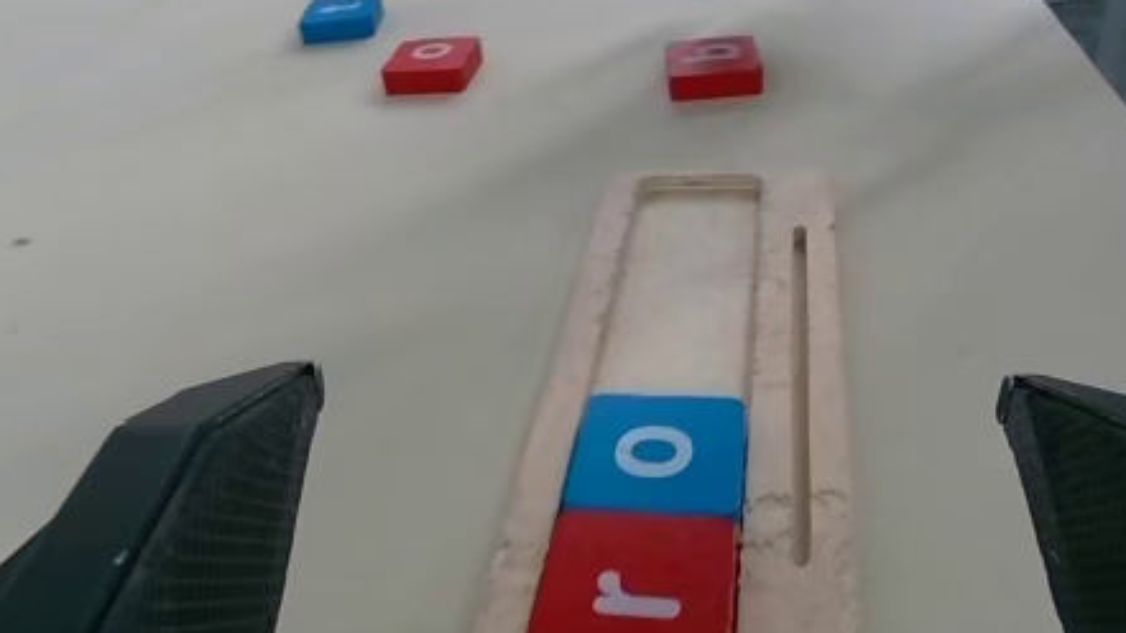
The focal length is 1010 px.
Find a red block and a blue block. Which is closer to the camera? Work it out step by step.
Red block: at (637, 588), depth ≈ 15.0 cm
Blue block: at (649, 455), depth ≈ 17.2 cm
Comparison: 15.0 < 17.2
Closer: red block
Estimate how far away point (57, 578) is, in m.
0.06
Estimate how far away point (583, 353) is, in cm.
20.4
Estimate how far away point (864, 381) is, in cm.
19.6
